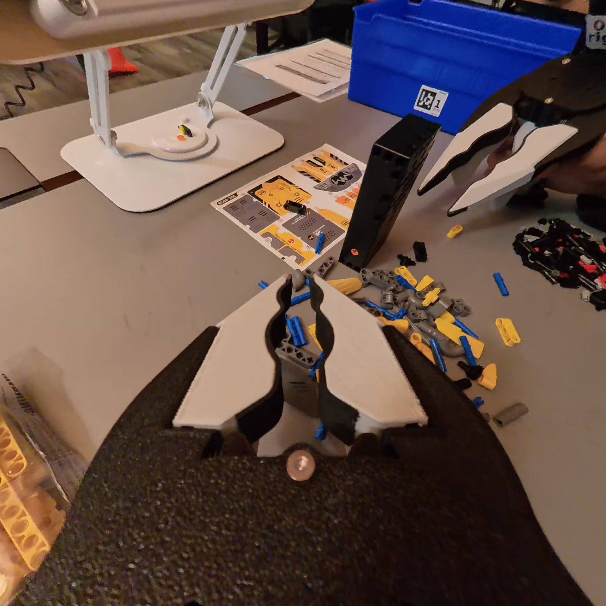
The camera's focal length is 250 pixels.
Operator: Can you tell me which is farther away, the sticker sheet @ (x=278, y=213) or pixel (x=82, y=449)?
Robot: the sticker sheet @ (x=278, y=213)
Operator: Tell me the distance from the viewpoint to pixel (x=455, y=211). Use meters.
Robot: 0.229 metres
Operator: Which of the blue bin @ (x=459, y=59) or the grey panel @ (x=296, y=377) is the shorter distance from the camera?
Robot: the grey panel
Operator: Camera-to-pixel (x=592, y=38) range, in meters?
Robot: 0.203 metres
